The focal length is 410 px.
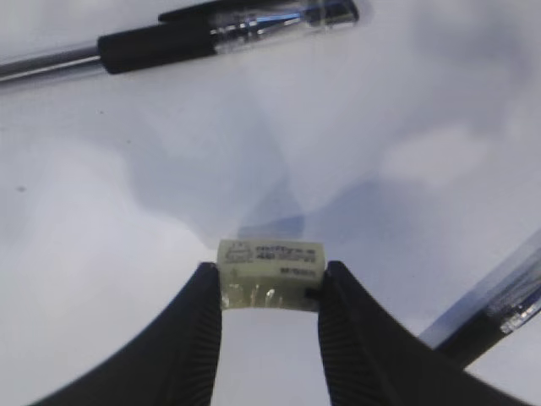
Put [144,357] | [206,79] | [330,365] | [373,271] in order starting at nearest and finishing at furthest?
[144,357] → [330,365] → [206,79] → [373,271]

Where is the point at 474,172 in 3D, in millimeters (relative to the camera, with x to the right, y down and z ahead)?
(64, -5, 132)

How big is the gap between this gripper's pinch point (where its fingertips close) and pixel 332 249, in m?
0.031

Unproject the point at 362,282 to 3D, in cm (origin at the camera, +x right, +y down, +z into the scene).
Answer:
(3.2, 3.4, 14.7)

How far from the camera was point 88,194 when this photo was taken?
13.4 cm

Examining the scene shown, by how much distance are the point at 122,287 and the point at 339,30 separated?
0.365 ft

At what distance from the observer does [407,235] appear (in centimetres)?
14.1

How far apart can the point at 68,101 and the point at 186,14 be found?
0.147 feet

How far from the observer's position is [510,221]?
139 mm

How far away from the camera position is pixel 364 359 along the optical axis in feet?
0.234

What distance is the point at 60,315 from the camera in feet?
0.498

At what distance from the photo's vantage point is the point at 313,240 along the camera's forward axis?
0.141m

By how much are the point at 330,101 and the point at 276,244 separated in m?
0.045

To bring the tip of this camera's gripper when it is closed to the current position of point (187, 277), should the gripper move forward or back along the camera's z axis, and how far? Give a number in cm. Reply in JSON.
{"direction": "forward", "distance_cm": 2.5}

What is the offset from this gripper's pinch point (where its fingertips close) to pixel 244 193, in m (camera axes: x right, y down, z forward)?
(-0.008, -0.023, 0.013)

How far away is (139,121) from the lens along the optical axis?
0.411 ft

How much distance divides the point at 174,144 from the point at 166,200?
2.0cm

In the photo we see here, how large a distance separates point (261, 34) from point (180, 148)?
0.042m

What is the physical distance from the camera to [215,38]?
11.0 cm

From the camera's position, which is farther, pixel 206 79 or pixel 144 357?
pixel 206 79

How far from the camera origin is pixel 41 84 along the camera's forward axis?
0.121 m

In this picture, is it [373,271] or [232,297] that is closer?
[232,297]

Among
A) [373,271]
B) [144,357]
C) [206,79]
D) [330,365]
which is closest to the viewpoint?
[144,357]

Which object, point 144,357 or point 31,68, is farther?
point 31,68

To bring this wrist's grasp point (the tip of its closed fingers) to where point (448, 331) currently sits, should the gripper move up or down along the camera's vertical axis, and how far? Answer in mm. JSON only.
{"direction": "down", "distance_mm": 28}

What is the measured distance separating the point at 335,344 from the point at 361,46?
0.080 metres

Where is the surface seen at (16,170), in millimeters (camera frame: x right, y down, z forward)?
(-80, -5, 131)
